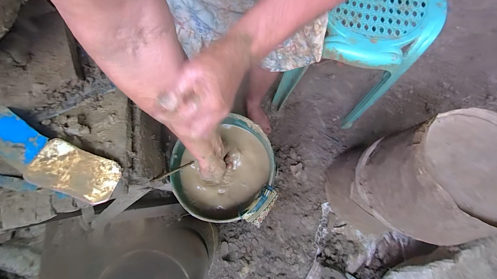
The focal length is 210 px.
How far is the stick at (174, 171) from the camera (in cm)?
39.1
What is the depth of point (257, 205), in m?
0.361
